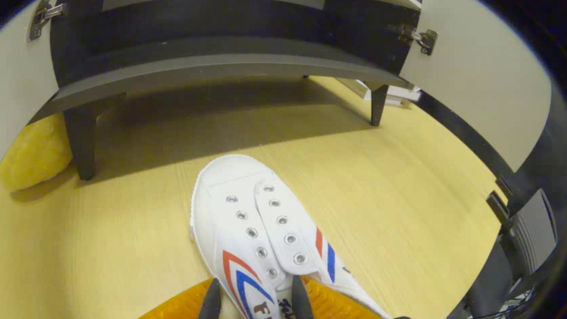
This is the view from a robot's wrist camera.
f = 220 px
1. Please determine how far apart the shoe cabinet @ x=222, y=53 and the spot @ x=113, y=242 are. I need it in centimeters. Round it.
25
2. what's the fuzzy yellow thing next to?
the cabinet's left front leg
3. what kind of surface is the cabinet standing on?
a light wood-look surface
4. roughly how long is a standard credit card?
about 8.6 cm
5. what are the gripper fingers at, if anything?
the striped white shoe
